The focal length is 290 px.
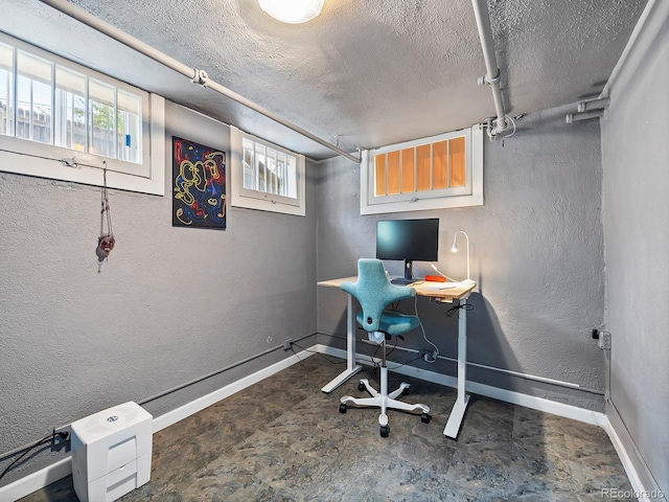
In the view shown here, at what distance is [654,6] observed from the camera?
126cm

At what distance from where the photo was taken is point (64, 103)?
170 cm

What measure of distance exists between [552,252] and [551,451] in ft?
4.41

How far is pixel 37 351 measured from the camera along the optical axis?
5.17 feet

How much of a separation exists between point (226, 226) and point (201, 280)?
0.51 metres

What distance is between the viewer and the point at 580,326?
2.15 meters

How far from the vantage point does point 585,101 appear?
1993mm

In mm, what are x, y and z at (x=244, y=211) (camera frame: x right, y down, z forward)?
(-835, -362, 2695)

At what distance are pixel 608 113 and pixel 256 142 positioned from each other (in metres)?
2.74

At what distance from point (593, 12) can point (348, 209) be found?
7.60ft

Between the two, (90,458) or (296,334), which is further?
(296,334)

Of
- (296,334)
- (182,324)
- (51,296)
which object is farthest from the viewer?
(296,334)

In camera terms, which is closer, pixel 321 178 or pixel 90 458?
pixel 90 458

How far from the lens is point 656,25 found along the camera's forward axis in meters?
1.28

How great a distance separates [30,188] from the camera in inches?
61.1

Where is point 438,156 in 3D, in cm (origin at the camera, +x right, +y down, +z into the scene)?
(99, -90, 277)

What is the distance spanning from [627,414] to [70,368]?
10.5 feet

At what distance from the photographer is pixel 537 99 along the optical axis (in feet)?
6.86

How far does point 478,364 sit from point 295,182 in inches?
100

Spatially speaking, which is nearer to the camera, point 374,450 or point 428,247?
point 374,450

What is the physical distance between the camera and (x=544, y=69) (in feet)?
5.67

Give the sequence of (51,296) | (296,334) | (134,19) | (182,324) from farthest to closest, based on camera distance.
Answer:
(296,334) → (182,324) → (51,296) → (134,19)

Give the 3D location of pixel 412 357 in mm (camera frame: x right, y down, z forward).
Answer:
(770, 1050, 2889)
